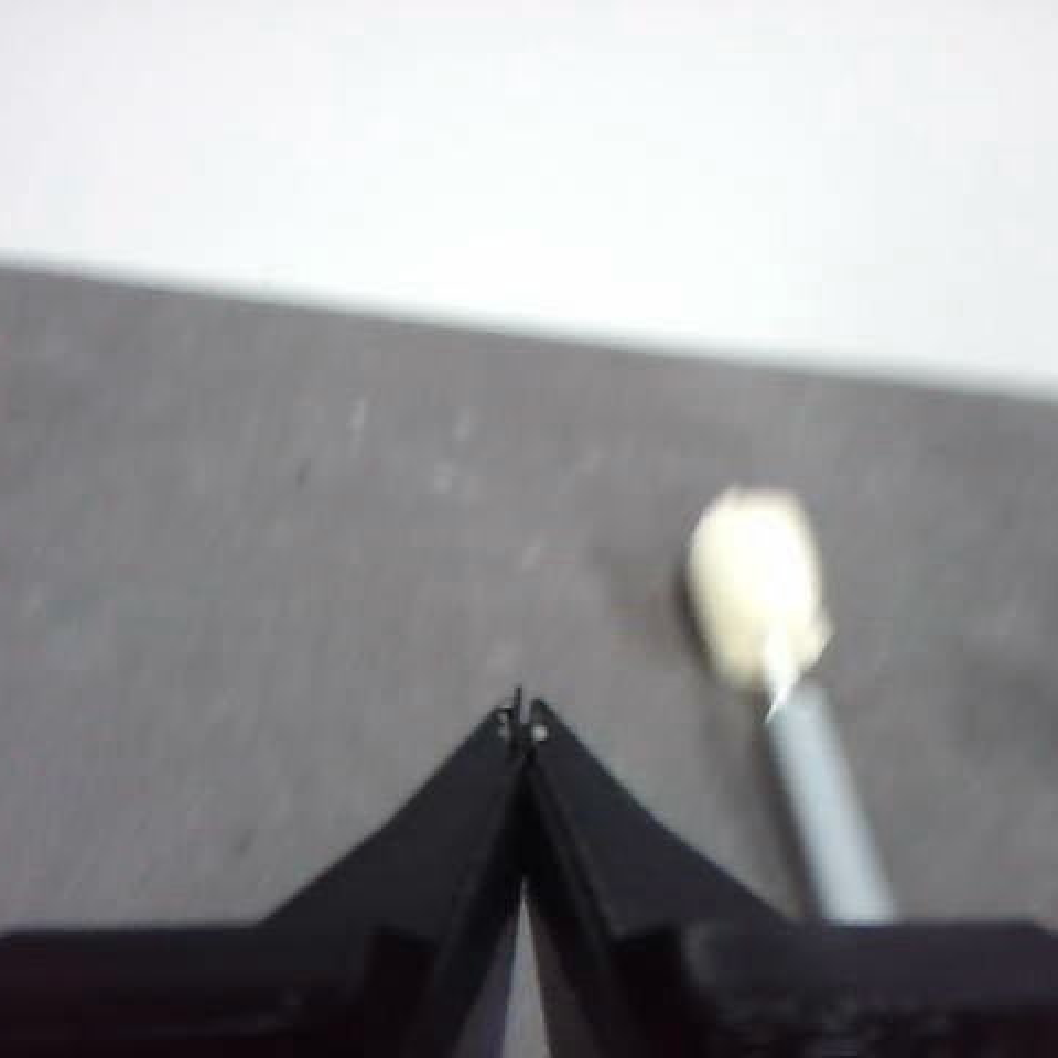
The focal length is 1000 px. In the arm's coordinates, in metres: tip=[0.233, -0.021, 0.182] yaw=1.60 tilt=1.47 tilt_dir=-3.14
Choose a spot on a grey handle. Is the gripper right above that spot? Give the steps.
Grey handle: pixel (845, 876)
Spot straight below the gripper: below the picture
Error right in the picture ≈ 0.131 m
Error up in the picture ≈ 0.141 m
Picture right, in the arm's axes = (cos(yaw), sin(yaw)) = (cos(1.60), sin(1.60)) = (-0.029, 1.000)
Picture up, in the arm's axes = (-sin(yaw), cos(yaw)) = (-1.000, -0.029)
Move = error right × picture right + error up × picture up = 0.131 × (-0.029, 1.000) + 0.141 × (-1.000, -0.029) = (-0.145, 0.127) m
New position = tip + move = (0.233, -0.021) + (-0.145, 0.127) = (0.088, 0.106) m
Length of the move = √((-0.145)² + 0.127²) = 0.193 m
Lined up (within 0.02 m)? 0.193 ≥ 0.02, so no
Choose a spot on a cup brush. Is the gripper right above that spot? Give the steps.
Cup brush: pixel (752, 563)
Spot straight below the gripper: below the picture
Error right in the picture ≈ 0.120 m
Error up in the picture ≈ 0.280 m
Picture right, in the arm's axes = (cos(yaw), sin(yaw)) = (cos(1.60), sin(1.60)) = (-0.029, 1.000)
Picture up, in the arm's axes = (-sin(yaw), cos(yaw)) = (-1.000, -0.029)
Move = error right × picture right + error up × picture up = 0.120 × (-0.029, 1.000) + 0.280 × (-1.000, -0.029) = (-0.283, 0.112) m
New position = tip + move = (0.233, -0.021) + (-0.283, 0.112) = (-0.050, 0.091) m
Length of the move = √((-0.283)² + 0.112²) = 0.304 m
Lined up (within 0.02 m)? 0.304 ≥ 0.02, so no
